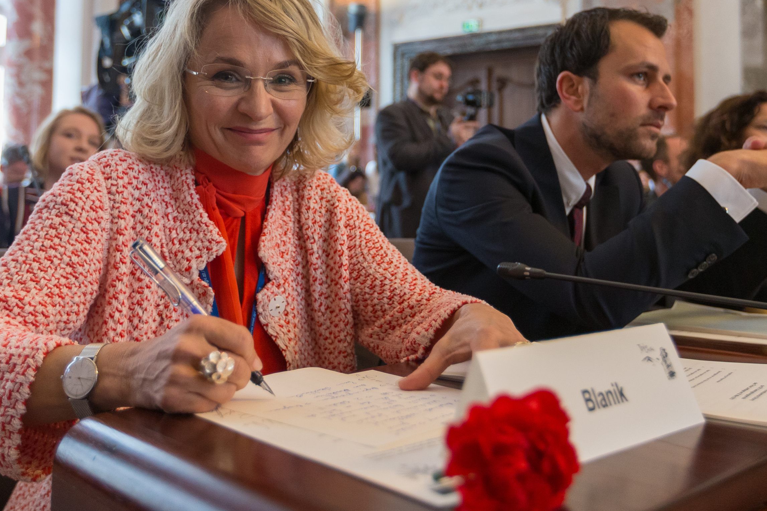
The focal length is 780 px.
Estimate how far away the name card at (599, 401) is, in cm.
66.4
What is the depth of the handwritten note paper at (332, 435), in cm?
72.3
